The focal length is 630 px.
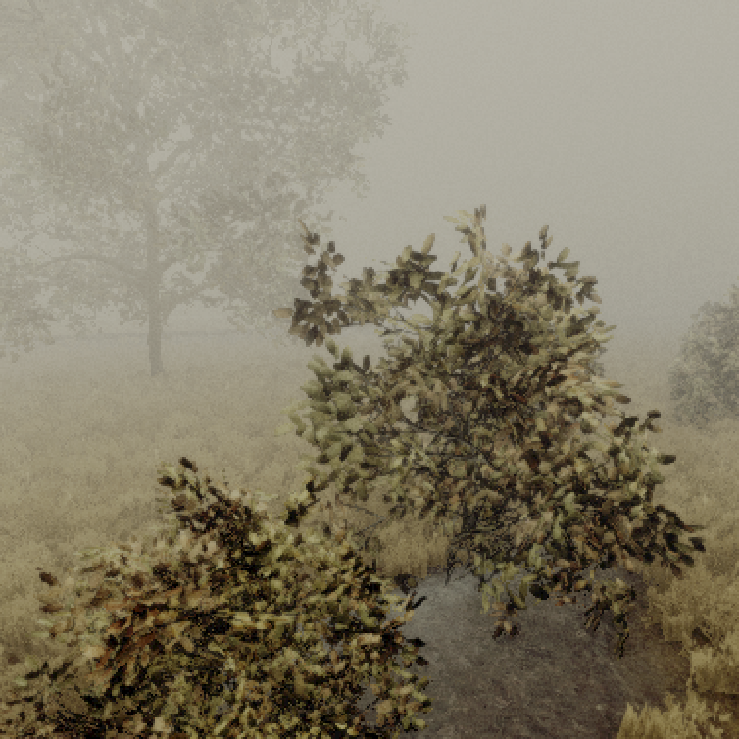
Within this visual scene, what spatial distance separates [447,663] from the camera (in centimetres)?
532

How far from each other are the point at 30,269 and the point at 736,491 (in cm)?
1997

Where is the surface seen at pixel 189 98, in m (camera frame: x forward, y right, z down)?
(20.50, -5.12, -7.68)

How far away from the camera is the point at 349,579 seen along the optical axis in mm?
2814

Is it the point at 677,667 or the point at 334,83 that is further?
the point at 334,83

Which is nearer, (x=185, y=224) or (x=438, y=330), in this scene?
(x=438, y=330)

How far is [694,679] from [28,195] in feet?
74.9

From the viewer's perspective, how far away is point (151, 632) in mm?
2594

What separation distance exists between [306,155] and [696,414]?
1265cm

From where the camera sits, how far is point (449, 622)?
6.06 meters

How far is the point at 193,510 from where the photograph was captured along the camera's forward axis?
10.6ft

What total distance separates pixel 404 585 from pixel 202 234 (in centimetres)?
1336

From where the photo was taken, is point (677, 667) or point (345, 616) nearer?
point (345, 616)

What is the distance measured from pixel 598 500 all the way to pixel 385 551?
2.72 metres

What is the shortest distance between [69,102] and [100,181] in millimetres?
1738

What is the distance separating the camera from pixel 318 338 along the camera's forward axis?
602 centimetres

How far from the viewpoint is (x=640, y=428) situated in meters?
5.15

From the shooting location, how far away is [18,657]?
555 cm

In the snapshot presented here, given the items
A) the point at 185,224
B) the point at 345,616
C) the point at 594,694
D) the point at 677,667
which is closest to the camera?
the point at 345,616

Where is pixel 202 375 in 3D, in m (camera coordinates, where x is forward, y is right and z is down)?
(19.98, -4.98, 0.36)

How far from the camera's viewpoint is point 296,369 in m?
23.1

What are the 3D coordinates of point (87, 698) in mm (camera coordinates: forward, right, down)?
(2695, -1226, 1452)

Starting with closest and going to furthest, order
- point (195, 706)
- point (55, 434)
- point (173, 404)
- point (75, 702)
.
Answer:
point (195, 706)
point (75, 702)
point (55, 434)
point (173, 404)
